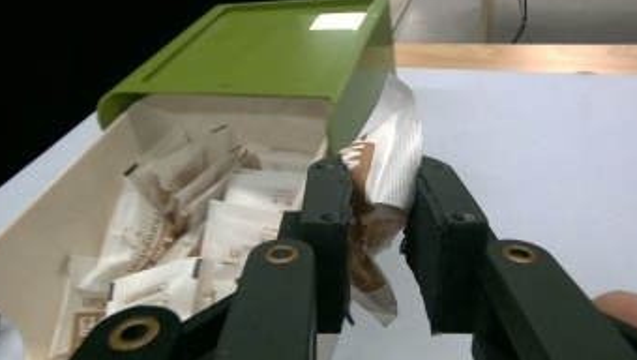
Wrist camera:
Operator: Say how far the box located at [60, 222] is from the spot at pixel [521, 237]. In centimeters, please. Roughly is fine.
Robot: 27
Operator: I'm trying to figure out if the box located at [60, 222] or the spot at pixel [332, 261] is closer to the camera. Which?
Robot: spot at pixel [332, 261]
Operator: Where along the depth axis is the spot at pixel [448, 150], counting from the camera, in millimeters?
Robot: 329
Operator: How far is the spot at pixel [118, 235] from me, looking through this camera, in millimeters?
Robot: 233
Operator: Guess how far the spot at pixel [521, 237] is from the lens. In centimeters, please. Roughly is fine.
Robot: 26
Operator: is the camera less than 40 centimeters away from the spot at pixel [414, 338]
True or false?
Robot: True
